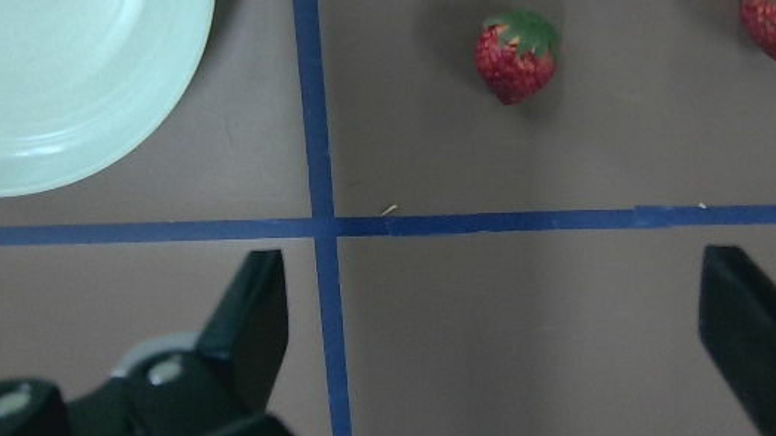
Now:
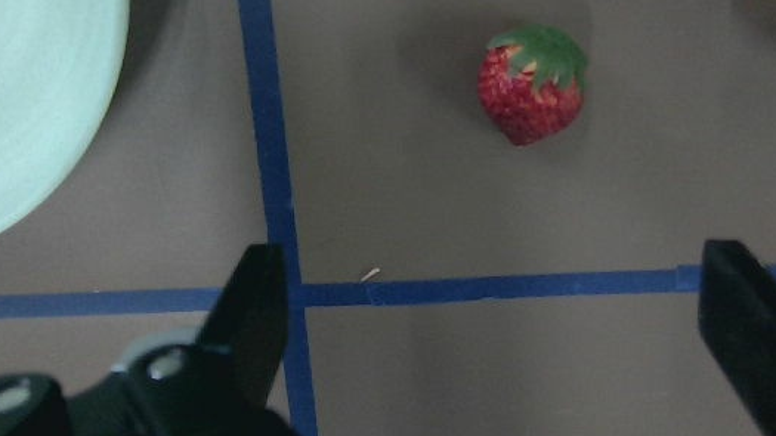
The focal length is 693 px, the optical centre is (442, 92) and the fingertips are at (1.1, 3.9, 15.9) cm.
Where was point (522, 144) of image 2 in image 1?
[508, 102]
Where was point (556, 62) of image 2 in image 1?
[534, 37]
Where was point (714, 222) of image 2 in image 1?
[665, 171]
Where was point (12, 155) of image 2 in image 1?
[115, 108]
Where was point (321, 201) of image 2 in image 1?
[351, 149]
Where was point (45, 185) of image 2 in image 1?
[141, 132]
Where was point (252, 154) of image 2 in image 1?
[298, 111]
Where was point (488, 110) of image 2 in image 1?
[482, 74]
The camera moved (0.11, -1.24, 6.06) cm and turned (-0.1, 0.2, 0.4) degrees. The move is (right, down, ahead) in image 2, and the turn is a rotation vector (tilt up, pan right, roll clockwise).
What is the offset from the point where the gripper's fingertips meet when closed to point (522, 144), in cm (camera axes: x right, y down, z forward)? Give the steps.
In image 1: (508, 102)
Lens distortion: small
With the camera's turn undone = (508, 102) rotated by (0.1, -0.2, -0.4) degrees = (506, 100)
Disparity in y = 100 − 144 = -44 px
Pixels from centre = 100 − 92 = 8 px
Depth = (focal length × move down − pixels from centre × move ahead) / disparity = (693 × (-1.24) − 8 × 6.06) / (-44) = (-859.32 − 48.48) / (-44) = -907.8 / (-44) = 20.6 cm
Right of the camera = (x − centre x) × depth / focal length = (522 − 442) × 20.6 / 693 = 2.4 cm
Down from the camera = (y − centre y) × depth / focal length = (144 − 92) × 20.6 / 693 = 1.5 cm
Offset = (right, down, depth) − fingertips = (2.4, 1.5, 20.6) − (1.1, 3.9, 15.9) = (1.3, -2.4, 4.7) cm
Between the fingers? no
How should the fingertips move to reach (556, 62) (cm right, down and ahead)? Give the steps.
In image 1: (534, 37)
Lens distortion: small
With the camera's turn undone = (534, 37) rotated by (0.1, -0.2, -0.4) degrees = (531, 35)
Disparity in y = 35 − 62 = -27 px
Pixels from centre = 35 − 92 = -57 px
Depth = (focal length × move down − pixels from centre × move ahead) / disparity = (693 × (-1.24) − (-57) × 6.06) / (-27) = (-859.32 − (-345.42)) / (-27) = -513.9 / (-27) = 19.0 cm
Right of the camera = (x − centre x) × depth / focal length = (556 − 442) × 19.0 / 693 = 3.1 cm
Down from the camera = (y − centre y) × depth / focal length = (62 − 92) × 19.0 / 693 = -0.8 cm
Offset = (right, down, depth) − fingertips = (3.1, -0.8, 19.0) − (1.1, 3.9, 15.9) = (2.0, -4.7, 3.1) cm
Between the fingers? no
